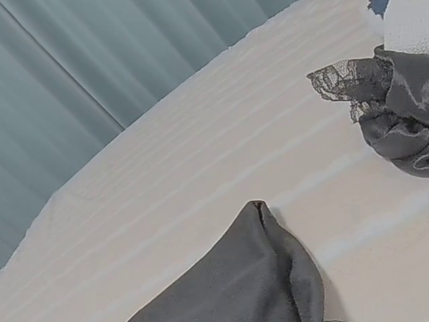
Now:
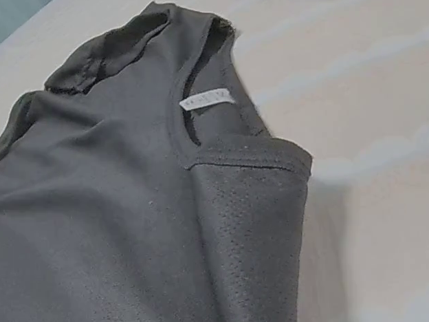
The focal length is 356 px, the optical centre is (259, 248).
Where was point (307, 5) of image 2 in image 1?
out of view
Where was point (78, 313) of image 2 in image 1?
out of view
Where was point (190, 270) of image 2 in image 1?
out of view
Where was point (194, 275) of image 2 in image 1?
out of view
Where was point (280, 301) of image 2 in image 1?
out of view
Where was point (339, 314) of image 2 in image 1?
out of view
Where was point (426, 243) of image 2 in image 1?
out of view
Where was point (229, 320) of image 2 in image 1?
out of view
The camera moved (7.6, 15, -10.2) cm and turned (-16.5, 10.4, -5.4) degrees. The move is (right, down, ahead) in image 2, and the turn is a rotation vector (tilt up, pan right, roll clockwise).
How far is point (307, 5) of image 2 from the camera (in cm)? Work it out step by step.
Match in image 1: out of view, so can't triangulate
Estimated depth ~ 24.4 cm
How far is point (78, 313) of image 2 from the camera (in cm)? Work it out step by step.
Match in image 1: out of view, so can't triangulate
Estimated depth ~ 16.3 cm
